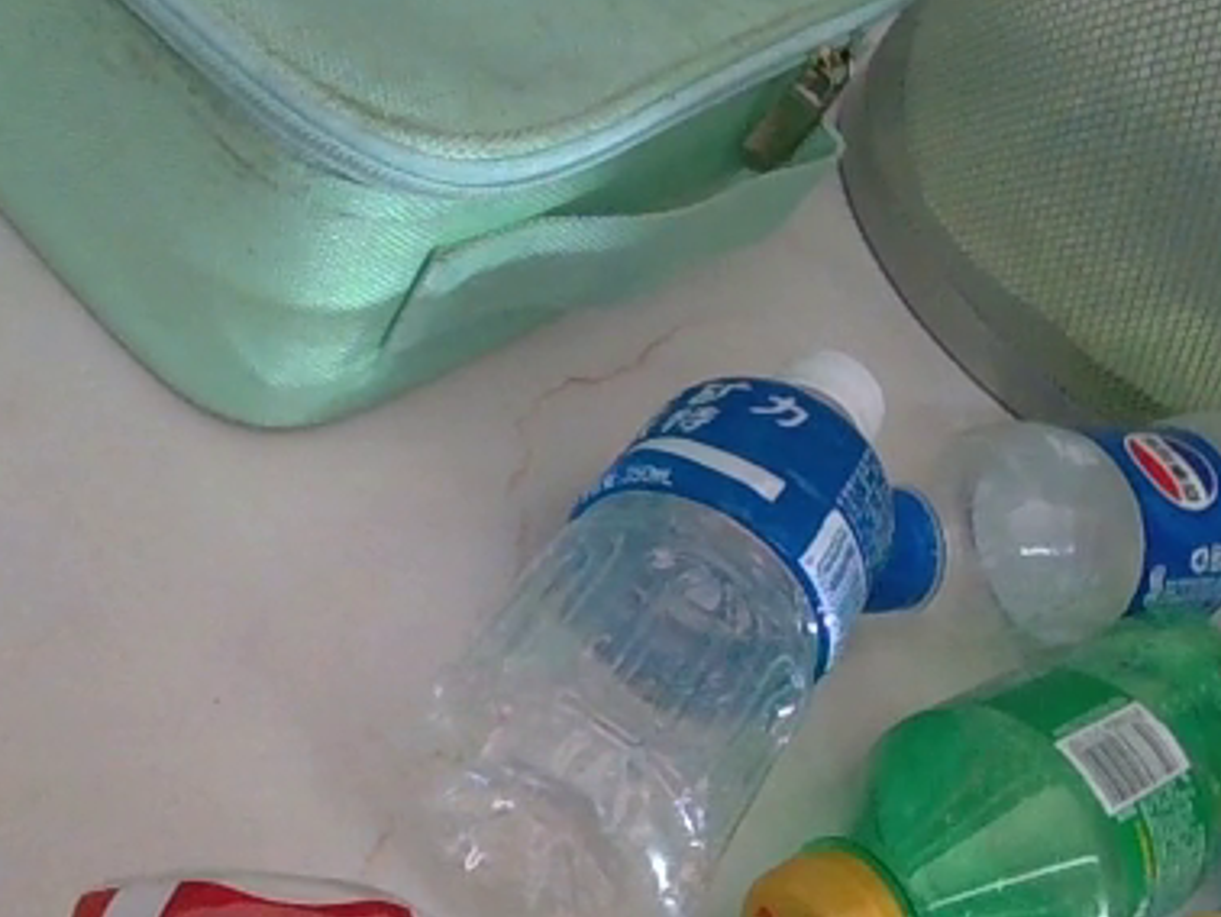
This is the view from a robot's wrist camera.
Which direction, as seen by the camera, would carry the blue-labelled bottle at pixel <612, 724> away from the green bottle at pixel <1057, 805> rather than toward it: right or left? left
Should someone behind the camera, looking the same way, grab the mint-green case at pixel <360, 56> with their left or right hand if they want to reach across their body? right
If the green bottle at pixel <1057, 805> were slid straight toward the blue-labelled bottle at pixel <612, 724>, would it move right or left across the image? left
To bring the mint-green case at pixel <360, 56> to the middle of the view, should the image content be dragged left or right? right
